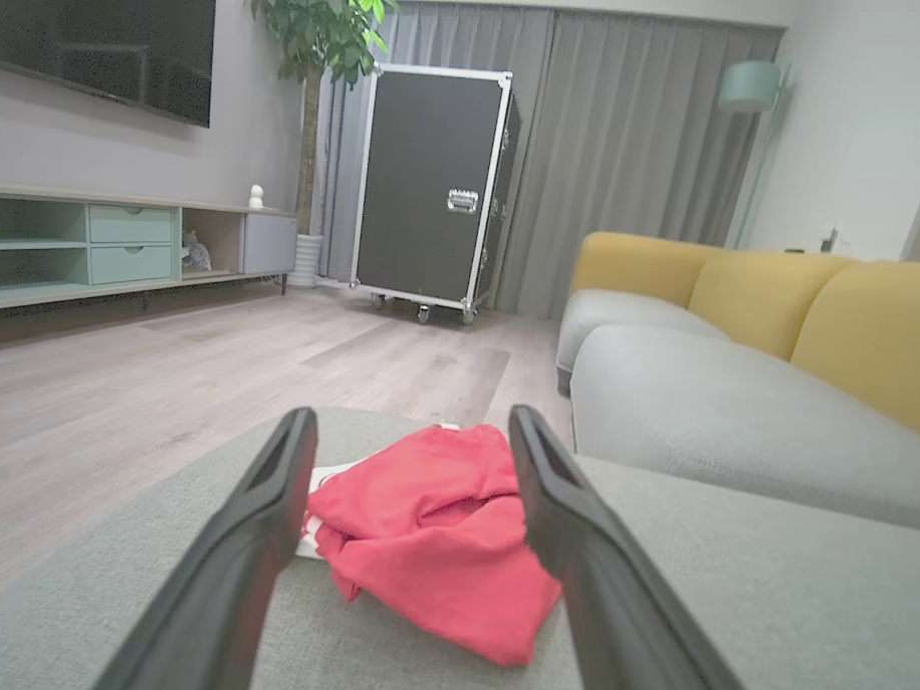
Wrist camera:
Query: The TV cabinet located at <56, 245> doesn't move, so does the black flight case located at <434, 190> have to travel farther from the camera or closer to the camera to get to it?
Result: closer
Query: Does the black flight case located at <434, 190> measure more than 200 centimeters in width? True or false?
Result: false
Query: Compared with the black flight case located at <434, 190>, is the TV cabinet located at <56, 245> further right or left in the photo?
Result: left
